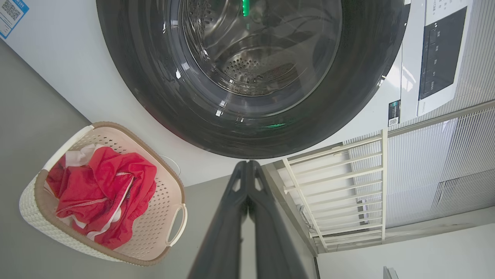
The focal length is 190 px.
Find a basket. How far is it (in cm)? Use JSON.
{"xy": [145, 250], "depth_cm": 40.4}
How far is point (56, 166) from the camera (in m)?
0.326
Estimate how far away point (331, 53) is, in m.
0.325
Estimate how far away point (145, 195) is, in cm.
41.5
